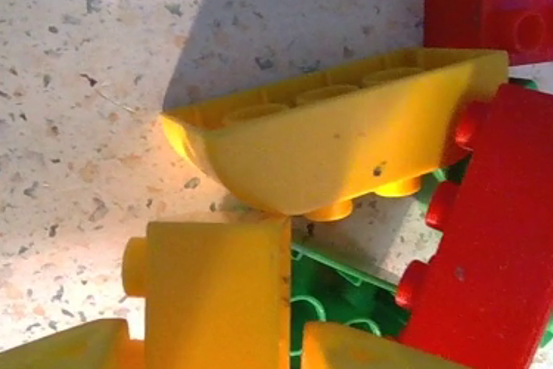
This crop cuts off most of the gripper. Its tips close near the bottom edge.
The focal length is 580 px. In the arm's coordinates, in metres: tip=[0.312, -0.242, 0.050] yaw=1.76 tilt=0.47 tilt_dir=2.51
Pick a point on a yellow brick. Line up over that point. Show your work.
Yellow brick: at (208, 297)
Going straight down, the gripper lands at: (215, 351)
Offset right in the picture ≈ -0.003 m
Offset up in the picture ≈ 0.014 m
Picture right, in the arm's axes = (cos(yaw), sin(yaw)) = (cos(1.76), sin(1.76)) = (-0.188, 0.982)
Picture up, in the arm's axes = (-sin(yaw), cos(yaw)) = (-0.982, -0.188)
Move = offset right × picture right + offset up × picture up = -0.003 × (-0.188, 0.982) + 0.014 × (-0.982, -0.188) = (-0.013, -0.006) m
New position = tip + move = (0.312, -0.242) + (-0.013, -0.006) = (0.299, -0.248) m
Distance to move = √((-0.013)² + (-0.006)²) = 0.014 m
Lined up to begin with (within 0.02 m)? 0.014 < 0.02, so yes
